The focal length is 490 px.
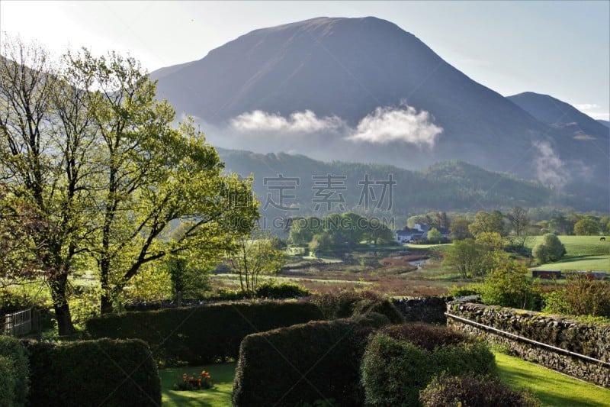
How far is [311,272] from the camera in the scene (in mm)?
72562

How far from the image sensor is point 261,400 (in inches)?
416

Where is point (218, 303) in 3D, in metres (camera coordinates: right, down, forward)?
(-3.66, 4.23, 20.61)

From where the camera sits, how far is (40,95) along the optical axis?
72.5 ft

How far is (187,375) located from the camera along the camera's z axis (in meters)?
16.9

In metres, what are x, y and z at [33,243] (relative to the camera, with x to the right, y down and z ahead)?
(-10.55, 1.57, 18.89)

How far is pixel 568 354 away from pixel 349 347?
8.15 m

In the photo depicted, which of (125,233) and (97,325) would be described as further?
(125,233)

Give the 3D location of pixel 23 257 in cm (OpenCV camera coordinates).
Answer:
(-957, 184, 1653)

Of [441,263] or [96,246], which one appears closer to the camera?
[96,246]

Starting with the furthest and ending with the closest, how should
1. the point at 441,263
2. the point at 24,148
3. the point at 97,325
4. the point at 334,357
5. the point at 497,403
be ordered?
the point at 441,263 > the point at 24,148 > the point at 97,325 > the point at 334,357 > the point at 497,403

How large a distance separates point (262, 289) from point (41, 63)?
58.7 ft

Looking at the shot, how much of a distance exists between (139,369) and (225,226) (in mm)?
15378

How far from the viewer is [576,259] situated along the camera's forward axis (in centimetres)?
6031

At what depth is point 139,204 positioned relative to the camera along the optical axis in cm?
2377

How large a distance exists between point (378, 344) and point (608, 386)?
808 cm

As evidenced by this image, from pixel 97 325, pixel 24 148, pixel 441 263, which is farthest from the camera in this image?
pixel 441 263

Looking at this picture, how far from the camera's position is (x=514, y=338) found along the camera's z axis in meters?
18.3

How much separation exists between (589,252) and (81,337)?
6306cm

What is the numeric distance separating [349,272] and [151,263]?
50.3 m

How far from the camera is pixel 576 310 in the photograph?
19609 millimetres

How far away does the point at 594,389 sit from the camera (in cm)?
1327
